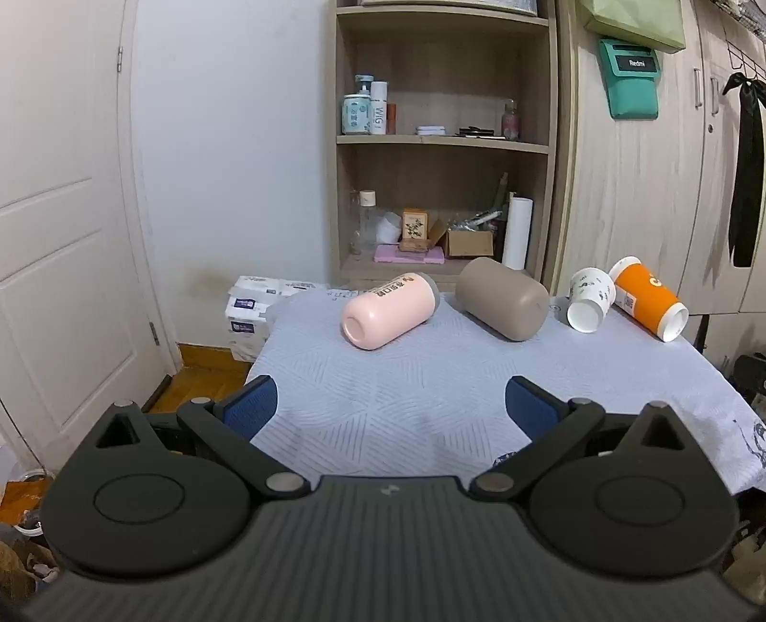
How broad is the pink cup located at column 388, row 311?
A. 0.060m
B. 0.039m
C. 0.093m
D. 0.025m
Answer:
A.
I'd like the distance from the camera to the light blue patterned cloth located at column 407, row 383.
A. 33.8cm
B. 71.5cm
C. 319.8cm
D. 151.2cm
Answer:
A.
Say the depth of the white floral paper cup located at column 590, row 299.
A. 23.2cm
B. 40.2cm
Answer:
B.
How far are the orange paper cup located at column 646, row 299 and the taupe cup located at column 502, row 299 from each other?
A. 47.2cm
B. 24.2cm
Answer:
B.
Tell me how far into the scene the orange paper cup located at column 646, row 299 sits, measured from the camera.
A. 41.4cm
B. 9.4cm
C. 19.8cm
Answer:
A.
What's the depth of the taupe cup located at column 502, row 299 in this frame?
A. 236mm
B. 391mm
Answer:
B.
